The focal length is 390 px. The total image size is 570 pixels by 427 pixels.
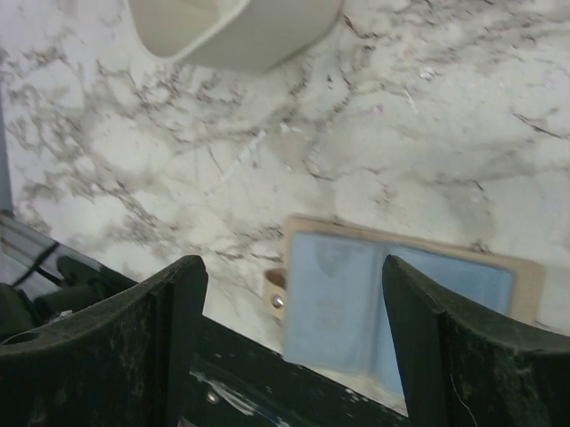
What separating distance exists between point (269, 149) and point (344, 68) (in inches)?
3.07

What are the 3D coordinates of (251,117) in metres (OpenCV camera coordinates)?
(-0.024, -0.070, 0.285)

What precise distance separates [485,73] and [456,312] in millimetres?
153

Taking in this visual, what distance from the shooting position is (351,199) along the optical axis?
0.247m

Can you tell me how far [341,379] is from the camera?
0.276 metres

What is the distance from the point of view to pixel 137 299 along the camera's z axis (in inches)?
3.90

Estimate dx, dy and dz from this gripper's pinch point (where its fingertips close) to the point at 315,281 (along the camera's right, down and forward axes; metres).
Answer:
(0.017, 0.024, 0.099)

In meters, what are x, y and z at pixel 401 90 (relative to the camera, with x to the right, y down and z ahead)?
(0.066, -0.070, 0.216)

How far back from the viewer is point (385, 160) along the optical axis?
0.229m

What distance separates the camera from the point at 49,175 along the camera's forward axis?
0.494m

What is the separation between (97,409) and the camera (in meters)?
0.075

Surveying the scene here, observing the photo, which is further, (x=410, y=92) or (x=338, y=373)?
(x=338, y=373)

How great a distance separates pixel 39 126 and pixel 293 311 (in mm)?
420

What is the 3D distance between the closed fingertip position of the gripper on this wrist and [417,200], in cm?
10.7

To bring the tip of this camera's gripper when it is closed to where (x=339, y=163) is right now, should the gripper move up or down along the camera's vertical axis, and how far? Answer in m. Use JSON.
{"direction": "up", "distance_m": 0.052}

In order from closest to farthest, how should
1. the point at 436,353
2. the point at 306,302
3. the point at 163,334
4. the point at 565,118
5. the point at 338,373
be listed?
the point at 436,353 → the point at 163,334 → the point at 565,118 → the point at 306,302 → the point at 338,373

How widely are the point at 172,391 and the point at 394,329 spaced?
0.234 feet

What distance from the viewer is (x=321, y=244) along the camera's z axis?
244mm

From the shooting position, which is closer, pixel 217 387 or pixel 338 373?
pixel 338 373

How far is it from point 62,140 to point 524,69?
18.31 inches

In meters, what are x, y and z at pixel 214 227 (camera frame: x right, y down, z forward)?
(-0.059, 0.012, 0.328)

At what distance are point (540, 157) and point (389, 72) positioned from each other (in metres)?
0.092

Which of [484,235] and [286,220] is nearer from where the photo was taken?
[484,235]

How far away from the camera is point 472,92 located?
0.637ft

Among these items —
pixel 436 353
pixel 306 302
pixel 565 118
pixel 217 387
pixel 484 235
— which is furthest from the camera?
pixel 217 387

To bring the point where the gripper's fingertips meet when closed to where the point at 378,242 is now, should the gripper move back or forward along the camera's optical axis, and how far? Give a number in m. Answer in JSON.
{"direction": "forward", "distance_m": 0.088}

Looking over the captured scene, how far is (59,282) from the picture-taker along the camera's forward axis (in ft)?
1.658
